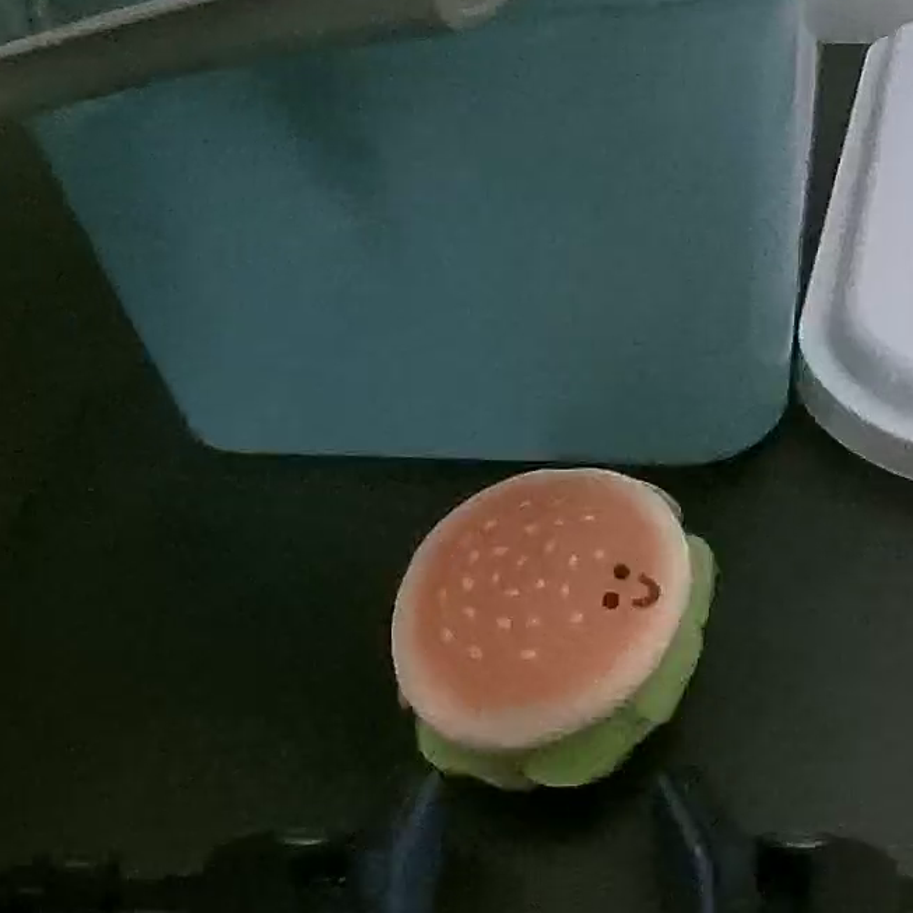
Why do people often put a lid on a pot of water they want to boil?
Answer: A lid traps heat, so the water boils faster.
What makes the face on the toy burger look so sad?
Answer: The face on the toy burger isn't sad; it is smiling.
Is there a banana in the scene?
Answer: No, there isn't one.
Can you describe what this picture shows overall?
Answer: A toy burger with a smiling face rests on a dark surface, in front of the gripper's fingers. Behind it is a teal, bin-like object, and part of a white object with rounded corners shows at the right edge.
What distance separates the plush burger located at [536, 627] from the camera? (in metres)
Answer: 0.158
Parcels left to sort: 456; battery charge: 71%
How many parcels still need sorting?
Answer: 456 parcels
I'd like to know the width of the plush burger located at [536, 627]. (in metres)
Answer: 0.050
